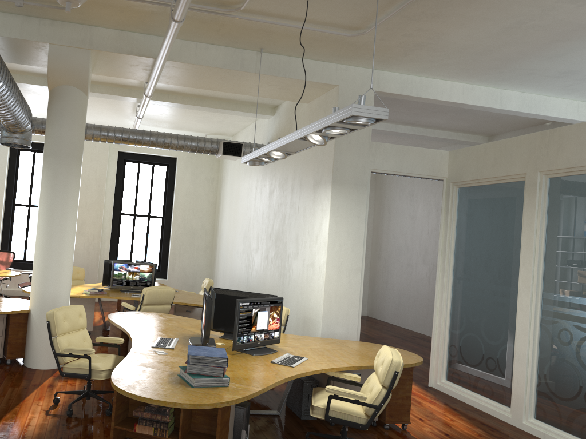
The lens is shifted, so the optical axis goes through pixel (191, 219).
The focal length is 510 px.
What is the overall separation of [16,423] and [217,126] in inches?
330

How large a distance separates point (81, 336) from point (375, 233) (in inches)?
437

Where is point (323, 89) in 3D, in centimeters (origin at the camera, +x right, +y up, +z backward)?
(189, 187, -731)

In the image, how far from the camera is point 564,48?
5.96m

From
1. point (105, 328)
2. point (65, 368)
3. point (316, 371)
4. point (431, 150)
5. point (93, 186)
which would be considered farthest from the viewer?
point (93, 186)

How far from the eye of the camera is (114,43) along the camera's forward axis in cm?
650

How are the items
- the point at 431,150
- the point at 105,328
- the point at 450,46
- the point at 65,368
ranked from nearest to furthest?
the point at 65,368 → the point at 450,46 → the point at 431,150 → the point at 105,328

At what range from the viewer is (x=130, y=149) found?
1342cm

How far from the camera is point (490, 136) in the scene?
1049cm

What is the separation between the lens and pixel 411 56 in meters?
6.58

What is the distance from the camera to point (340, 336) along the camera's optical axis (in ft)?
23.0

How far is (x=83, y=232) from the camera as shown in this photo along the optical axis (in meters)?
12.9

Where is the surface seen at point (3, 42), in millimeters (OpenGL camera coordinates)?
(-2386, 2257, -6445)

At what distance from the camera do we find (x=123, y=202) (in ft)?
68.9

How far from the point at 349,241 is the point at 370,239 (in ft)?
26.7

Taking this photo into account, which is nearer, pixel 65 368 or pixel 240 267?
pixel 65 368

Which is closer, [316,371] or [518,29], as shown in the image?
[316,371]

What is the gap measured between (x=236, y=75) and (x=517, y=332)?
4726 millimetres

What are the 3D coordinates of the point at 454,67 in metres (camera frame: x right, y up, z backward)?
(3.54, 2.05, -6.84)

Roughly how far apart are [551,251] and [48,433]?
563 centimetres

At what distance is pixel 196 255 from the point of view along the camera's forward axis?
1370cm

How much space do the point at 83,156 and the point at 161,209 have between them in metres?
8.96

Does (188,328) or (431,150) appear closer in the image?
(188,328)
